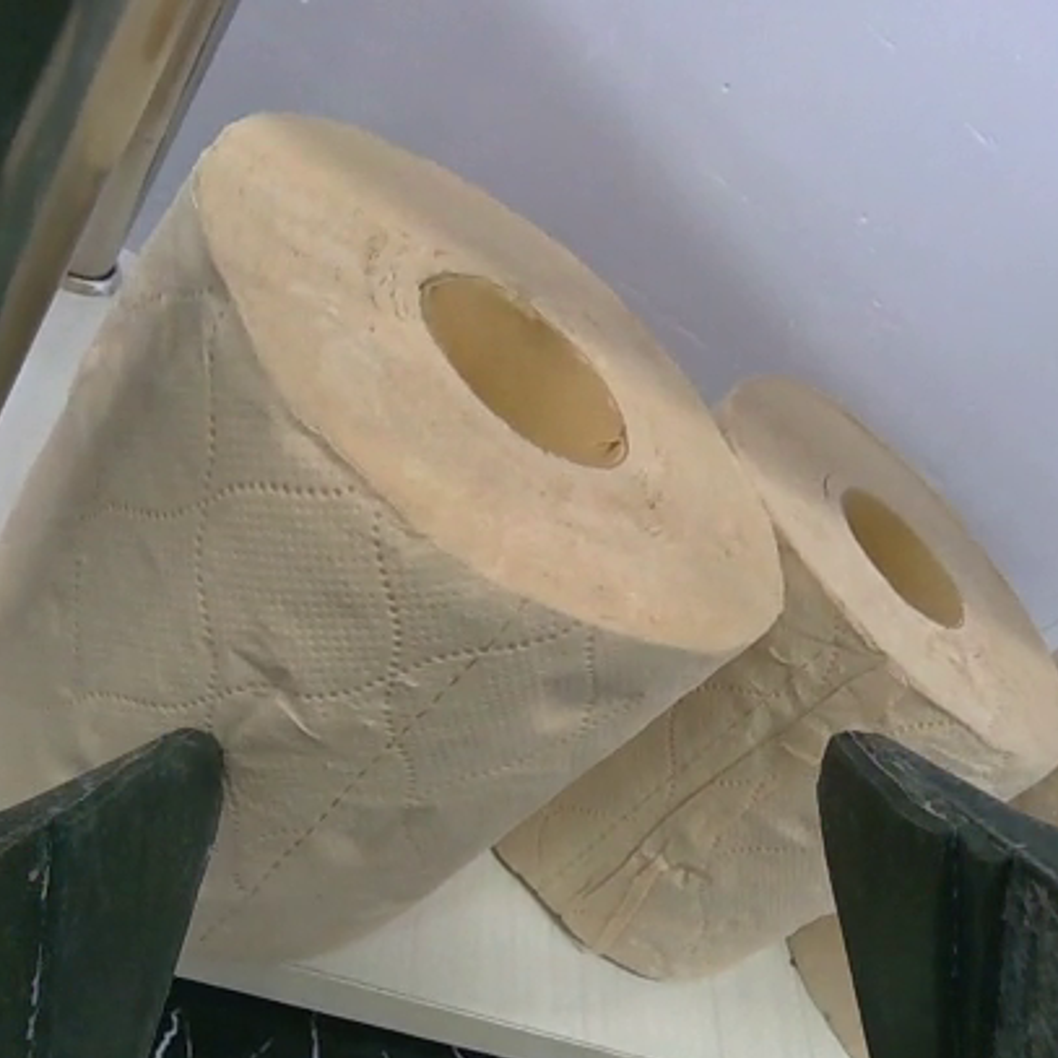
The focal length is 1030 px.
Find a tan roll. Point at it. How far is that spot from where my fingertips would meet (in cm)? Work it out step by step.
Where the fingertips would meet: pixel (518, 749), depth ~ 14.9 cm
Tan roll: pixel (383, 508), depth ~ 11.8 cm
Ahead = object depth - fingertip depth = 11.8 - 14.9 = -3.1 cm
Right of the fingertips ~ -1.4 cm
Down from the fingertips ~ -3.1 cm
Distance = sqrt(ahead**2 + right**2 + down**2) = sqrt((-3.1)**2 + (-1.4)**2 + (-3.1)**2) = 4.6 cm
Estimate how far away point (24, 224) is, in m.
0.103
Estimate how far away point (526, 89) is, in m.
0.368
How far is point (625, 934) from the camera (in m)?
0.237
